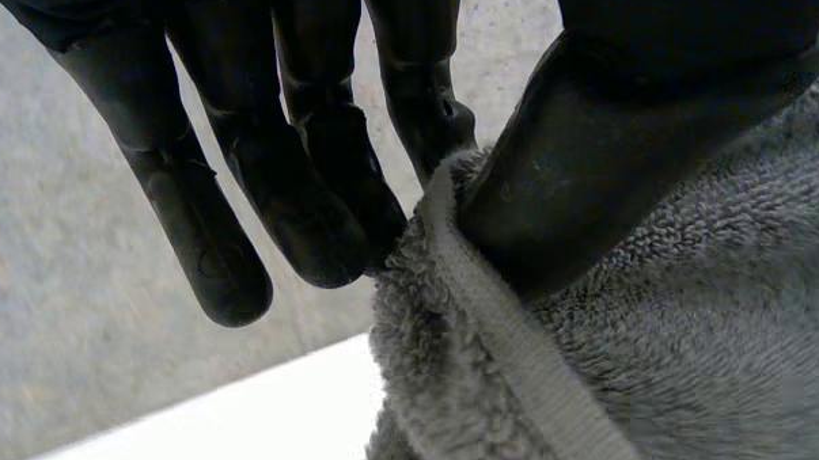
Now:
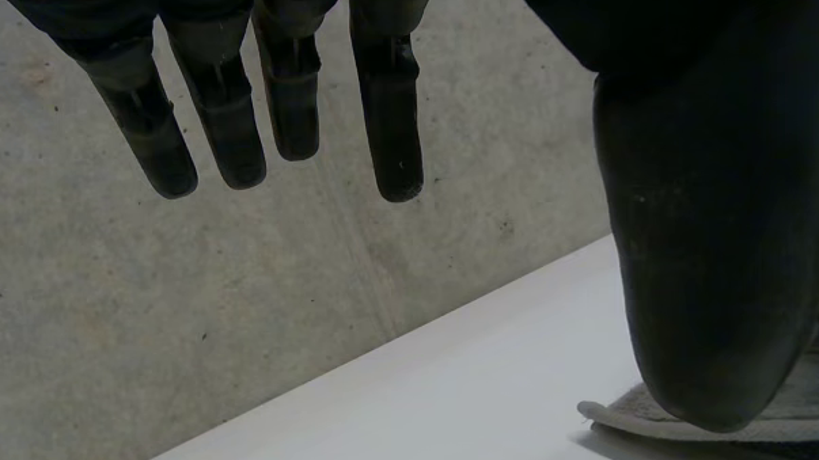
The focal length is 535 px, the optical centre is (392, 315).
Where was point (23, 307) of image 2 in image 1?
out of view
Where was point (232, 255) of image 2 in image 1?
[144, 253]
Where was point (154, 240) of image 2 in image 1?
[55, 229]
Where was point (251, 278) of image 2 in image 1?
[163, 279]
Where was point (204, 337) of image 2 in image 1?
[104, 336]
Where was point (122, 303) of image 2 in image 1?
[13, 294]
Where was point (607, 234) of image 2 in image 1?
hidden
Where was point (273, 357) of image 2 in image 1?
[179, 362]
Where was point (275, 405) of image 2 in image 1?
[175, 414]
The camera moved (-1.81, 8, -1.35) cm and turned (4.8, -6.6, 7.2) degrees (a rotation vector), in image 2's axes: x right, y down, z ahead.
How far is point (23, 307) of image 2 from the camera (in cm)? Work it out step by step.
Same point in image 1: out of view, so can't triangulate
Depth ≈ 53.4 cm
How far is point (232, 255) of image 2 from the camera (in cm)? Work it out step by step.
Same point in image 1: (144, 253)
Lens distortion: small
Corrected for the turn = (144, 253) rotated by (-4.8, 6.6, -7.2) degrees = (213, 326)
Parallax in y = 326 - 255 = 71 px
Pixels from centre = 326 - 315 = 11 px
Depth = (focal length × move down - pixels from centre × move ahead) / parallax = (535 × 8 - 11 × (-1.35)) / 71 = (4280 - (-14.85)) / 71 = 4294.85 / 71 = 60.5 cm
